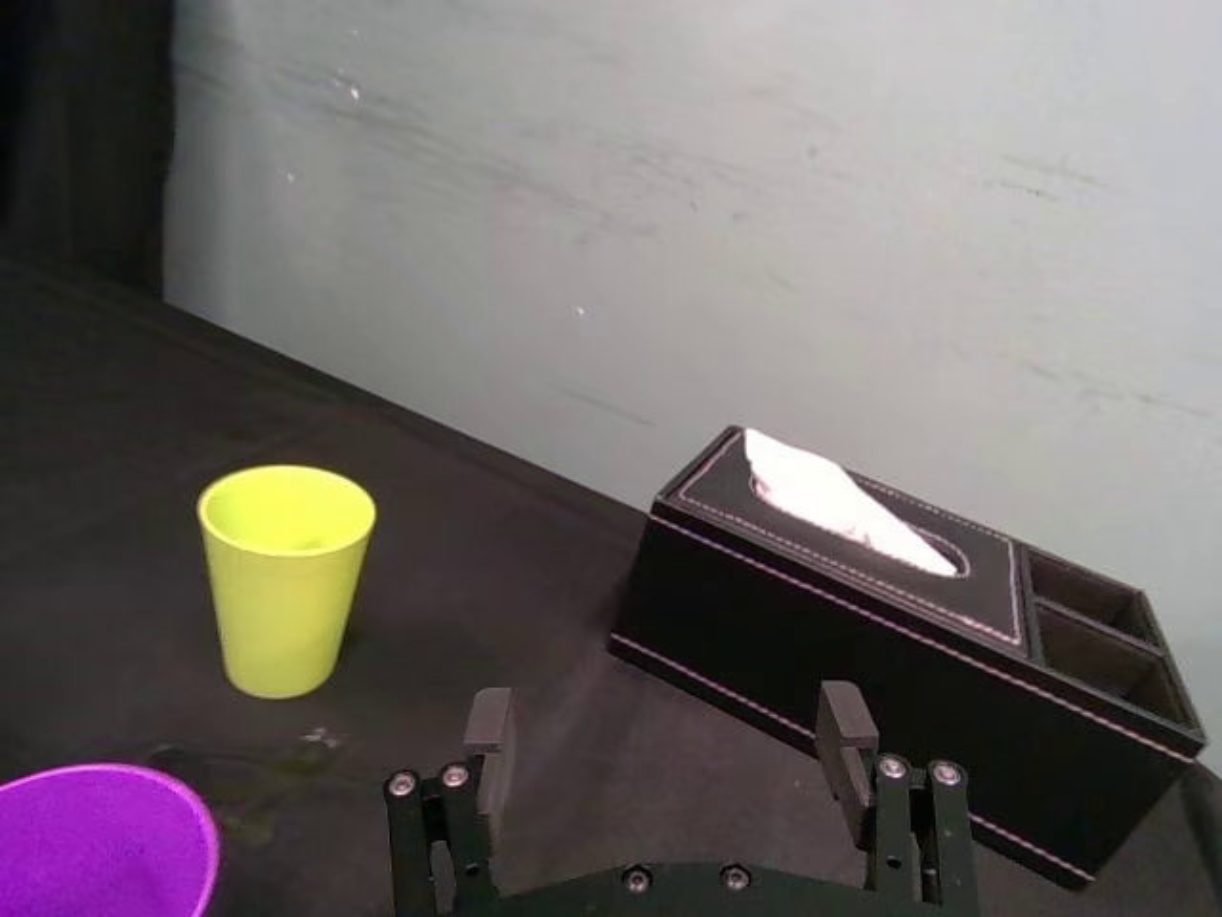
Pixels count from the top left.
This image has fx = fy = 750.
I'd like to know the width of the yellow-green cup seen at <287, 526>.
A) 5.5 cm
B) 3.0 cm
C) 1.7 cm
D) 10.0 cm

A

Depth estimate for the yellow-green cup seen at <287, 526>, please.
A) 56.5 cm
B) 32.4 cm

B

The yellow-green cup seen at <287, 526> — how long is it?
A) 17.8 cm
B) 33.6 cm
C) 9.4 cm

C

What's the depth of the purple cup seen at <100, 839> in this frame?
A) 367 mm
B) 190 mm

B

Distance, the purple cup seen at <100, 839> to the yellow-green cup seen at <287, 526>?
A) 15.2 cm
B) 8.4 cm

A

